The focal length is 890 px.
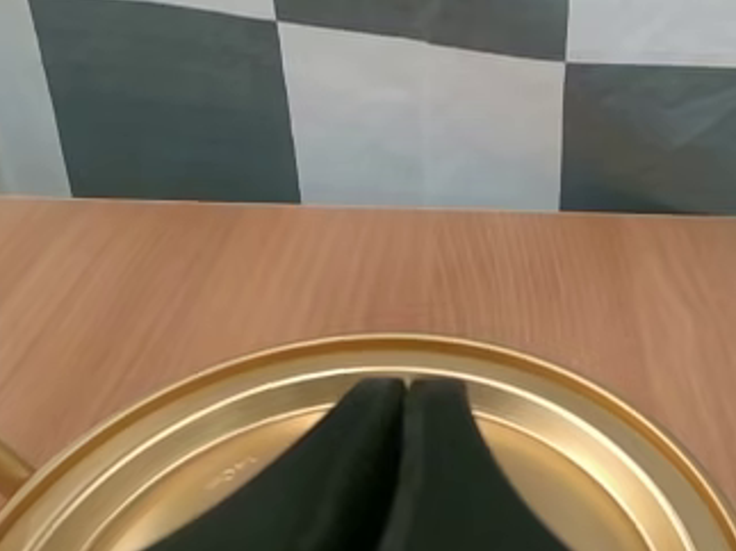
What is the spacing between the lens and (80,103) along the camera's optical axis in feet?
1.774

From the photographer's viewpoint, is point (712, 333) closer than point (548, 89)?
Yes

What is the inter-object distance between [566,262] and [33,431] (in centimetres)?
23.1

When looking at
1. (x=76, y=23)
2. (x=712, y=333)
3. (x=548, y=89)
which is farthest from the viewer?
(x=76, y=23)

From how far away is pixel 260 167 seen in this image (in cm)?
51.8

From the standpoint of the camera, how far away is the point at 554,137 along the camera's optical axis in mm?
450

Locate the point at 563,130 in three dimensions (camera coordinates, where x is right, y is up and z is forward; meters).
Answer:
(0.102, 0.075, 0.448)

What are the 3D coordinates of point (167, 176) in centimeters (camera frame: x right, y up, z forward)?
(-11.6, 6.0, 54.4)

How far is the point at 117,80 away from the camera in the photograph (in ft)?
1.719

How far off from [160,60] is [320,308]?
0.197 m

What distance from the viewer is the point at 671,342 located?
1.183ft

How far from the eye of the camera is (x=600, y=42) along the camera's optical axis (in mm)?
426

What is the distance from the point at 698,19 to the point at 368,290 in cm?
21.0

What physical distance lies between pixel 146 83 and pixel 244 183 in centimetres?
7.8

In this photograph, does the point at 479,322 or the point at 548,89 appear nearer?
the point at 479,322

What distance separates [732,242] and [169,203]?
0.291 m

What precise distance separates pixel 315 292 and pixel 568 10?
185 millimetres

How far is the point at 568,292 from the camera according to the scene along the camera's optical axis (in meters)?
0.395

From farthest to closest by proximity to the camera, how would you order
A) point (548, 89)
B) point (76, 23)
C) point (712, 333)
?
point (76, 23)
point (548, 89)
point (712, 333)

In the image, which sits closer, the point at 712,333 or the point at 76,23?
the point at 712,333

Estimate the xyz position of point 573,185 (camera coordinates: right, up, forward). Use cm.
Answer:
(10.8, 4.7, 45.8)

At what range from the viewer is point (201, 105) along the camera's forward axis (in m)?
0.512

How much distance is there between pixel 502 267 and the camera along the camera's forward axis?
41.5 centimetres
